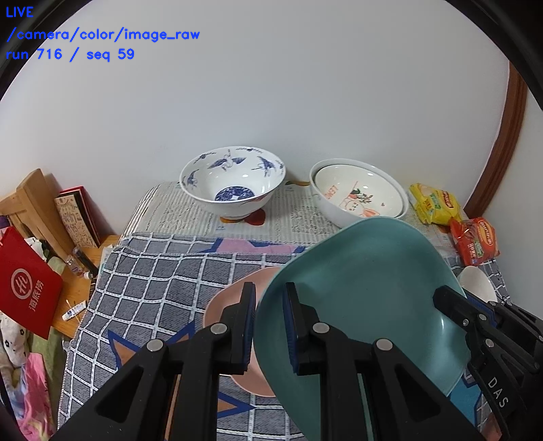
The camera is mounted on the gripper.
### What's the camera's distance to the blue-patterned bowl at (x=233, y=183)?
41.3 cm

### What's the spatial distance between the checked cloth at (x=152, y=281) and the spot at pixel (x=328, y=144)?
42.0 cm

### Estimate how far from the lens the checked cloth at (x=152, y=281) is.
27.2 cm

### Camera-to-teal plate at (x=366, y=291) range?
13.1 cm

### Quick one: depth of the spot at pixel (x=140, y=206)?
39.7 cm

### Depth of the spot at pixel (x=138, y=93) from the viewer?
29.8 cm

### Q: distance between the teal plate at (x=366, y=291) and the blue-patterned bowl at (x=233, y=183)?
34.8 cm

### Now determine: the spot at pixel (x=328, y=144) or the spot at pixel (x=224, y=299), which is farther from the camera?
The spot at pixel (x=328, y=144)

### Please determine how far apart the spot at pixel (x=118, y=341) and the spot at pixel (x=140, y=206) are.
30.2 cm

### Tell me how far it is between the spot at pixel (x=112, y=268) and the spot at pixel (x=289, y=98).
44.5 cm

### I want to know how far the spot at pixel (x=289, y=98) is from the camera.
33.6 cm

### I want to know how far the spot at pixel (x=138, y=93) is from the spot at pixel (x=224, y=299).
43.9 cm

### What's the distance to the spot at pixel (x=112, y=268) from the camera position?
28.4 cm

